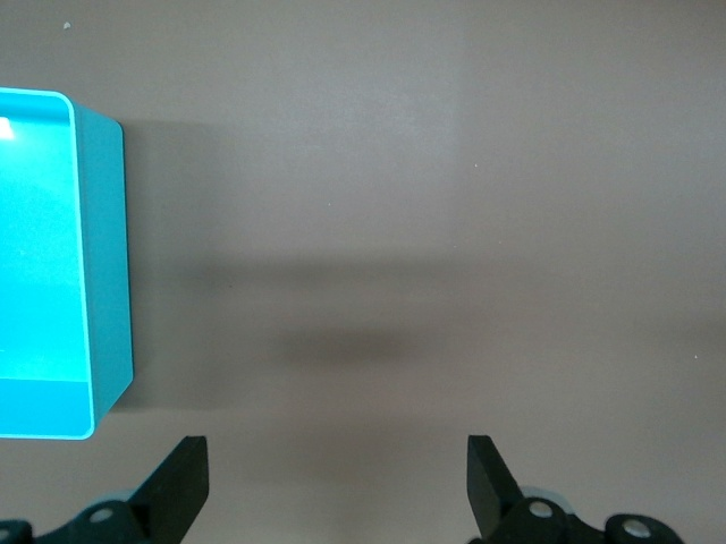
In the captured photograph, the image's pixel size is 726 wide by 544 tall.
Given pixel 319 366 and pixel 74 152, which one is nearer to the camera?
pixel 74 152

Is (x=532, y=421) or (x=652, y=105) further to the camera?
(x=532, y=421)

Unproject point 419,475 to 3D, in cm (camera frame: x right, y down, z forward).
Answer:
(6.8, 25.7, 56.7)

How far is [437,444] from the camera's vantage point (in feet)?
1.83

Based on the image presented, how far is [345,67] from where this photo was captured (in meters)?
0.45

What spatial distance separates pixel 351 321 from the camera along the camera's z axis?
514 millimetres

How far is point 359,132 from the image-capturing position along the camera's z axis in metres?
0.47

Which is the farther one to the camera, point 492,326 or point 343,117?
point 492,326

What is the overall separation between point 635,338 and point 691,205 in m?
0.17

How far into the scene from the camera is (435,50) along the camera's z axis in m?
0.45

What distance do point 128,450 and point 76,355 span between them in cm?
13.5

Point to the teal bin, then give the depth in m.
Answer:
[106, 251], 0.434 m

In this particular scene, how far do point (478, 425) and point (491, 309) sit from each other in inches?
6.02

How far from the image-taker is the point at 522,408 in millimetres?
551

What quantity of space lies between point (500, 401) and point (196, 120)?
18.86 inches

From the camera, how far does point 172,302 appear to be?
1.640 feet

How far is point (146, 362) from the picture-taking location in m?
0.52

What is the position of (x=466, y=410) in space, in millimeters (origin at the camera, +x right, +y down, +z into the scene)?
(125, 167, 548)
